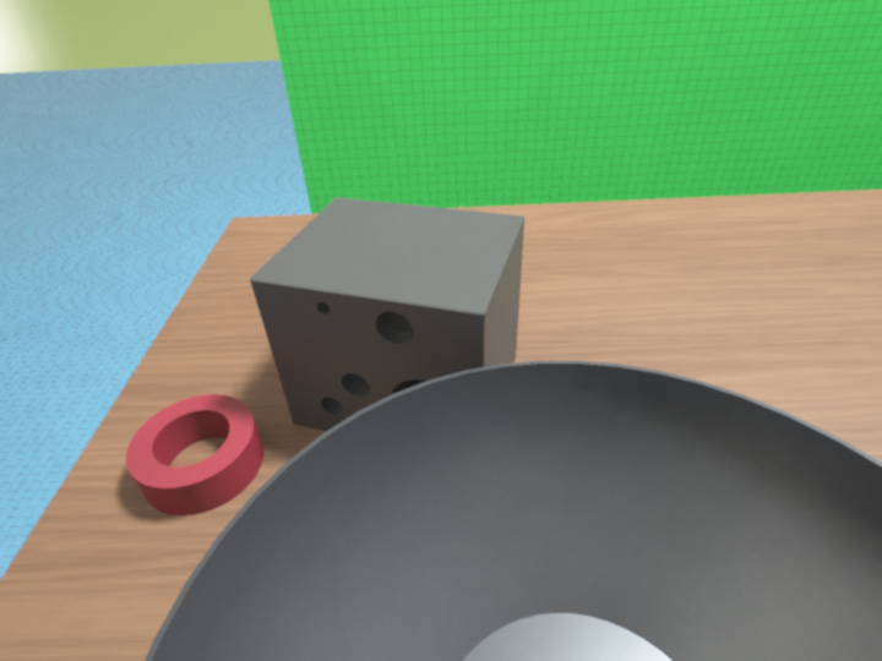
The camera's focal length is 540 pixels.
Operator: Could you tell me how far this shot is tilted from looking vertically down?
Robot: Approximately 52°.
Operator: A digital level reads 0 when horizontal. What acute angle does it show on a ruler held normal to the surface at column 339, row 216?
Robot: Approximately 90°.
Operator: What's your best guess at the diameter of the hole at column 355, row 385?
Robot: Approximately 1.3 cm.
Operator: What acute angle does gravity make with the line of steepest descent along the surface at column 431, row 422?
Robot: Approximately 26°.
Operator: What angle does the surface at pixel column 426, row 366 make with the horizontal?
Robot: Approximately 90°.
